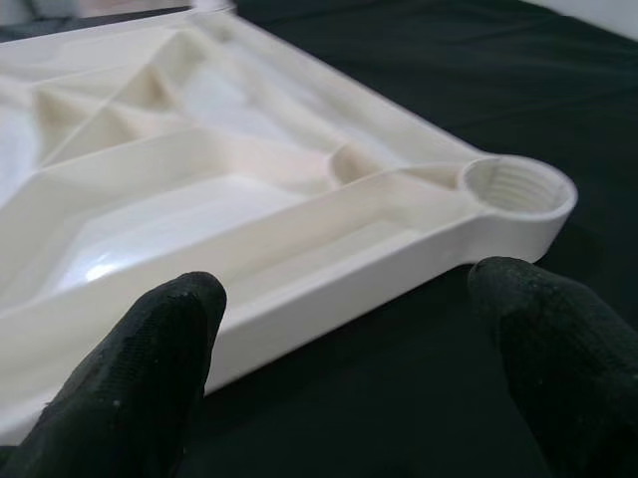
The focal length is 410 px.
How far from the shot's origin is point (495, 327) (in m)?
0.089

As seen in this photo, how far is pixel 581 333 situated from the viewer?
66 mm

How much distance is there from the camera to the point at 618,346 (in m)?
0.062

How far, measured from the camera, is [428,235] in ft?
0.539

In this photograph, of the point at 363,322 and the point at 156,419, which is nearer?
the point at 156,419

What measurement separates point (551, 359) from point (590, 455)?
0.015m

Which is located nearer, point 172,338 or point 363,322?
point 172,338

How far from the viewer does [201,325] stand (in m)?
0.086

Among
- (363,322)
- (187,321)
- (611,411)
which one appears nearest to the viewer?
(611,411)

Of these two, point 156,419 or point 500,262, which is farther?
point 500,262

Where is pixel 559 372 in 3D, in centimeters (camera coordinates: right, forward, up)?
(4.0, 6.9, -2.3)

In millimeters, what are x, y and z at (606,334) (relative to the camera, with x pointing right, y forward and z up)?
(45, 64, -15)

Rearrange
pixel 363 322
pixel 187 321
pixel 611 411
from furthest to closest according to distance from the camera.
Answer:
1. pixel 363 322
2. pixel 187 321
3. pixel 611 411

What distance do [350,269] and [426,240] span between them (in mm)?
35

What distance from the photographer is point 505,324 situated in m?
0.085

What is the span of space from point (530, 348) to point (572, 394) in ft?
0.040

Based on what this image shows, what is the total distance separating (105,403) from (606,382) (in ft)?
0.239

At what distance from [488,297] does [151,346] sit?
71mm

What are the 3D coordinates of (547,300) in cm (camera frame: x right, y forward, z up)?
(4.1, 7.4, -1.2)

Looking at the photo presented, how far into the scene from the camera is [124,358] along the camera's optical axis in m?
0.064

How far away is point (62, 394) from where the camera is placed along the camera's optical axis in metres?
0.060

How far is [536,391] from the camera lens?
7.6 cm
